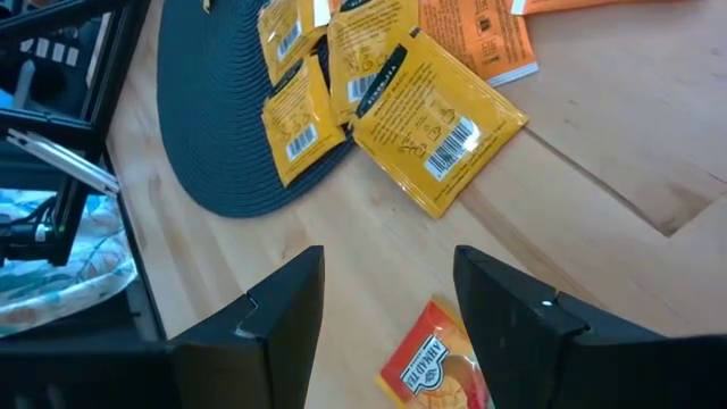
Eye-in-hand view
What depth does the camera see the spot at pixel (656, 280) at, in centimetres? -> 13.0 centimeters
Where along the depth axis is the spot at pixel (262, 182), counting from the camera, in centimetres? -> 28.4 centimeters
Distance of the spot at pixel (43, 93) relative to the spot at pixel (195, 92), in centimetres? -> 177.1 centimeters
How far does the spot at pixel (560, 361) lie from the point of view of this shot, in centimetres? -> 6.1 centimeters
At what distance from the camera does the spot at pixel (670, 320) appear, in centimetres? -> 12.7 centimeters
